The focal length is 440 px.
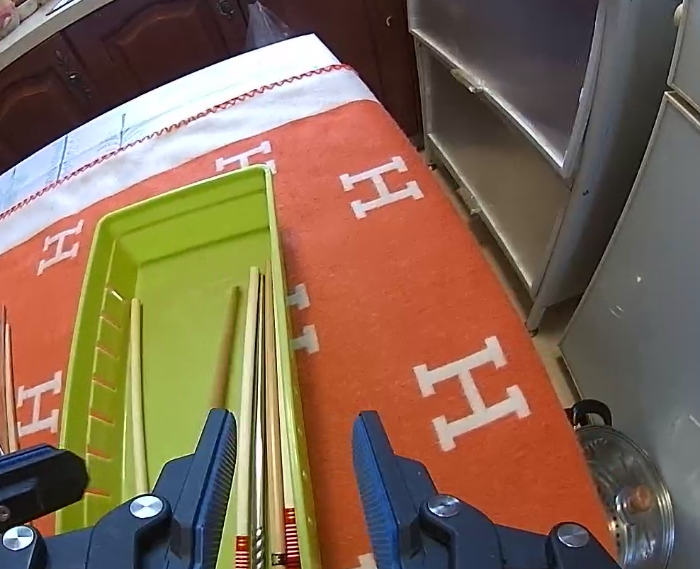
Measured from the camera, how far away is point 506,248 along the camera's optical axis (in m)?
1.05

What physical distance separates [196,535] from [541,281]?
95.9cm

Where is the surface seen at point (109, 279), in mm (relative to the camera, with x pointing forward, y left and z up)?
(280, 173, 6)

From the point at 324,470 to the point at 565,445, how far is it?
0.440 ft

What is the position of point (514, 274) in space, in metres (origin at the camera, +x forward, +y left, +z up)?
(1.090, -0.437, 0.030)

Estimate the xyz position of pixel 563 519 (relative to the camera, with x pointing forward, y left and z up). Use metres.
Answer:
(0.182, -0.116, -0.118)

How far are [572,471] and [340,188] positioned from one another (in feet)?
0.86

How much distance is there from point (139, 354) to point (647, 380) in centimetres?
76.2

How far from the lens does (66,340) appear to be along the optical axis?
30.2 centimetres

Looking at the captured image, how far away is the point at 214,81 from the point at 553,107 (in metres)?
0.55

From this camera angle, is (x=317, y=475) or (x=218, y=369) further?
(x=218, y=369)

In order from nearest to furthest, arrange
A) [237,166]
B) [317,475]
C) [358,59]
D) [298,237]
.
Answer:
[317,475]
[298,237]
[237,166]
[358,59]

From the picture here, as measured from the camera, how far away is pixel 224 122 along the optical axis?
436mm

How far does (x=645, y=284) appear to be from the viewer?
57.8cm

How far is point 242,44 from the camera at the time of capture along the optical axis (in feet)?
3.43

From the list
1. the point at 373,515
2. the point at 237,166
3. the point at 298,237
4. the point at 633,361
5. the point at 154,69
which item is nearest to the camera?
the point at 373,515

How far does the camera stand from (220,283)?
30.1cm

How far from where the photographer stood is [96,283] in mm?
265

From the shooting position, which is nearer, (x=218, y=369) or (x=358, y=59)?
(x=218, y=369)

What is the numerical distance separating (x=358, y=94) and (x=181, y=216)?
0.767 feet

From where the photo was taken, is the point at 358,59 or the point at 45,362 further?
the point at 358,59

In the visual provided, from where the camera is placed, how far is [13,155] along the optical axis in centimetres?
96.1

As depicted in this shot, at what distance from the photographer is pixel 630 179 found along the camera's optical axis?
25.92 inches
